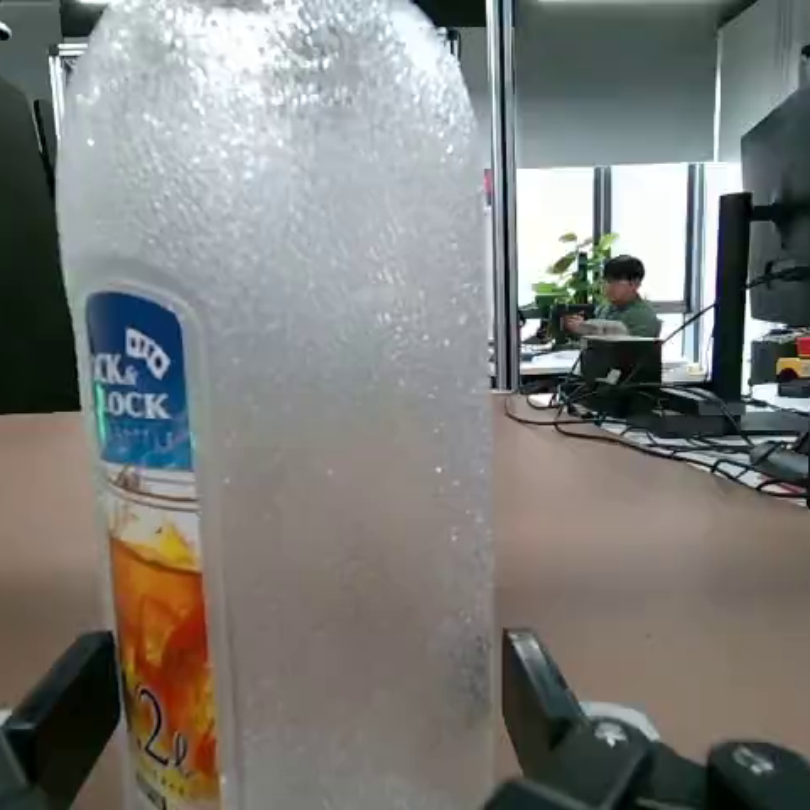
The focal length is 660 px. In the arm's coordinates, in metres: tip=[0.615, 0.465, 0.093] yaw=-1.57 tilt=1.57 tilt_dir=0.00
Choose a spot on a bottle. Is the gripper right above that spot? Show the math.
Bottle: pixel (269, 193)
Spot straight below the gripper: below the picture
Error right in the picture ≈ -0.002 m
Error up in the picture ≈ -0.039 m, ignoring height (the point only appears above the landing spot because of the viewpoint)
Picture right, in the arm's axes = (cos(yaw), sin(yaw)) = (cos(-1.57), sin(-1.57)) = (0.001, -1.000)
Picture up, in the arm's axes = (-sin(yaw), cos(yaw)) = (1.000, 0.001)
Move = error right × picture right + error up × picture up = -0.002 × (0.001, -1.000) + (-0.039) × (1.000, 0.001) = (-0.039, 0.002) m
New position = tip + move = (0.615, 0.465) + (-0.039, 0.002) = (0.576, 0.467) m
Length of the move = √((-0.039)² + 0.002²) = 0.039 m
Lined up (within 0.02 m)? 0.039 ≥ 0.02, so no
